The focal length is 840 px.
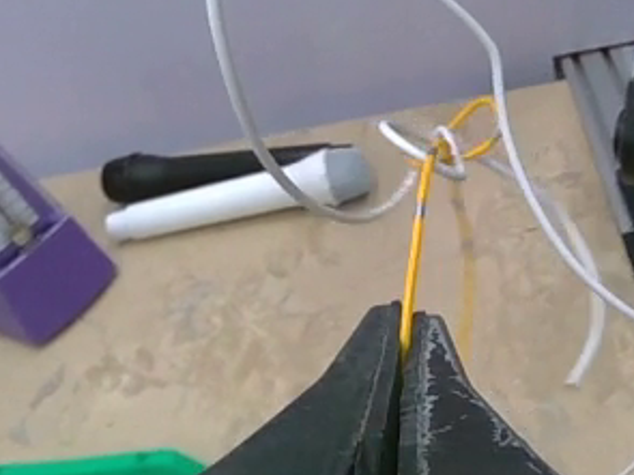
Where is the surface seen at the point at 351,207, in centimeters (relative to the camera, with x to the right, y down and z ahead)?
(3.1, -2.6, 72.7)

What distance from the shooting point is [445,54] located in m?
0.805

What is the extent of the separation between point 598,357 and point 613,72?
33.8 cm

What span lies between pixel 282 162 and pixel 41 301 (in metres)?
0.222

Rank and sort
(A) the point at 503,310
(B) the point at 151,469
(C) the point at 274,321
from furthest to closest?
(C) the point at 274,321
(A) the point at 503,310
(B) the point at 151,469

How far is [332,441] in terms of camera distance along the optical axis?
0.091 meters

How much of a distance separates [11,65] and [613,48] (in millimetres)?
586

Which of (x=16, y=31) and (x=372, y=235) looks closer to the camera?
(x=372, y=235)

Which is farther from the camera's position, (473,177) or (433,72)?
(433,72)

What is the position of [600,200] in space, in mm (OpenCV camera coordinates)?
(227, -29, 647)

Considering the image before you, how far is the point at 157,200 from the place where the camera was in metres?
0.764

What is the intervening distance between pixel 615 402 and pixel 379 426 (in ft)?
1.502

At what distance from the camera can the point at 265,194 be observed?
73.0 cm

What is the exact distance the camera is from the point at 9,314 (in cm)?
68.9

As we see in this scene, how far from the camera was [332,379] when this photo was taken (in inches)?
4.39

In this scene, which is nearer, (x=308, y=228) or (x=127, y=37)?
(x=308, y=228)

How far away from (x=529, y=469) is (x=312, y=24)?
0.750 m

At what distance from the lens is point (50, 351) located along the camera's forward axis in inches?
27.54

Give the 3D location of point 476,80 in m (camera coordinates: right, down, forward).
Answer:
(0.159, -0.157, 0.820)

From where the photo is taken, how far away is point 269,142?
84.2 cm

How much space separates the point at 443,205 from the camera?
0.697 meters

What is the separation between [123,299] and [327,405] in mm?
638

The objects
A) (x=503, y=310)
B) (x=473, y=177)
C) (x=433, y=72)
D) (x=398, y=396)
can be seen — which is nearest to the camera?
(x=398, y=396)
